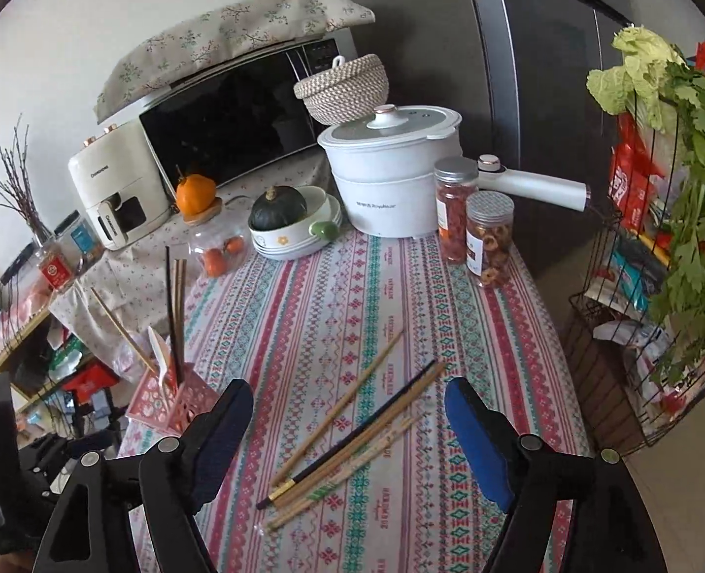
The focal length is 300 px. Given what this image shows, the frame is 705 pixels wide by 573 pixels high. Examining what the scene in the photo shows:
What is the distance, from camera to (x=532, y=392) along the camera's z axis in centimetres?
26.1

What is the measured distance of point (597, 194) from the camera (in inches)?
26.93

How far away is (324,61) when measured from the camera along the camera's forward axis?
20.65 inches

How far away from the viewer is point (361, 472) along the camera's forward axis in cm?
25.3

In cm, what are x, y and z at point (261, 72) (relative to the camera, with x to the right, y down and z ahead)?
(-18.5, -44.6, 49.5)

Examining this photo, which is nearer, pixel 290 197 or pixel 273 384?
pixel 273 384

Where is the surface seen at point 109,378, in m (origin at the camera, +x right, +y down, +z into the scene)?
(-0.883, 0.320, 0.802)

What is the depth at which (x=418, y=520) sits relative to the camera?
0.669 ft

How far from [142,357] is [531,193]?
1.800 feet

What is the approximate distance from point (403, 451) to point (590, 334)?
377mm

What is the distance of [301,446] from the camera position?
28.1 centimetres

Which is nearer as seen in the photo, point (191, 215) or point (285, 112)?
point (191, 215)

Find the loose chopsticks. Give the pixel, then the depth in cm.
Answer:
(354, 434), 28.2 cm

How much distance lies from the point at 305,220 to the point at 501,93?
43.4 cm

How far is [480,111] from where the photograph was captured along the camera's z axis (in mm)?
504

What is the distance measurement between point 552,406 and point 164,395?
16.21 inches

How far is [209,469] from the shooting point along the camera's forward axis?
69 mm

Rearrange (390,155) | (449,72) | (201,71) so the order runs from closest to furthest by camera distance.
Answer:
(390,155) → (201,71) → (449,72)
